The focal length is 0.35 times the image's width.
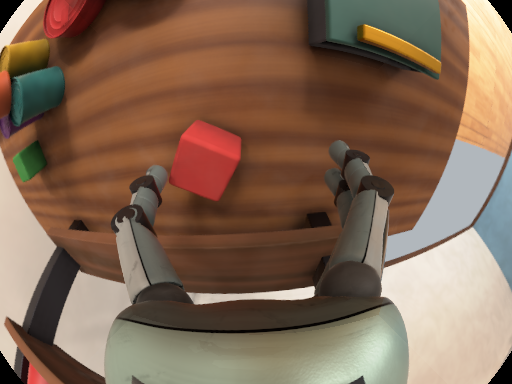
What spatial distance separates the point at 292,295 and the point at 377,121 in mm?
2259

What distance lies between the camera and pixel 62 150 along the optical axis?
15.3 centimetres

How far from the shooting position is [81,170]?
17.7 centimetres

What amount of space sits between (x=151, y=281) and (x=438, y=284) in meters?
3.582

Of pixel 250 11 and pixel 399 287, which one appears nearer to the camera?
pixel 250 11

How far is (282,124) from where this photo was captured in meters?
0.170

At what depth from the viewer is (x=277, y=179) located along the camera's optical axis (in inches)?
8.20

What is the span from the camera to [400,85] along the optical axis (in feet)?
0.449

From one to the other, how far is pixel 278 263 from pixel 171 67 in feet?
0.740

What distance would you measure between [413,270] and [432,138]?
3.072 meters

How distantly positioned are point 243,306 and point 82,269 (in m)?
0.408

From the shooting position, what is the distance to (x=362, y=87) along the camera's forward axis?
144 mm

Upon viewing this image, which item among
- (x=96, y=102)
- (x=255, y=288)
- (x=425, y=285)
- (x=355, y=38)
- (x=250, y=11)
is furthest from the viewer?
(x=425, y=285)

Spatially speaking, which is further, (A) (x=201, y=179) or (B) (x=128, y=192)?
(B) (x=128, y=192)

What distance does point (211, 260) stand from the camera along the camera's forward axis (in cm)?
17.6

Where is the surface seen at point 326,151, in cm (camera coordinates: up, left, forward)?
(4.5, -7.9, 18.9)

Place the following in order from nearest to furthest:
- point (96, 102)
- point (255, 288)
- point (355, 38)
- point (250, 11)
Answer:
point (355, 38) < point (250, 11) < point (96, 102) < point (255, 288)

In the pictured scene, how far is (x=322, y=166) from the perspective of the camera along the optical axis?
0.658 feet

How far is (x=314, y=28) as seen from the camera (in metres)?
0.100

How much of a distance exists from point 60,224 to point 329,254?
1.800ft

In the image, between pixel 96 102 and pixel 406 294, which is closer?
pixel 96 102

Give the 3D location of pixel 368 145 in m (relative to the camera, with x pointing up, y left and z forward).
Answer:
(0.056, -0.135, 0.185)

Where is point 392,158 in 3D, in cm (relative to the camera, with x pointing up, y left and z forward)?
(4.6, -18.6, 19.6)
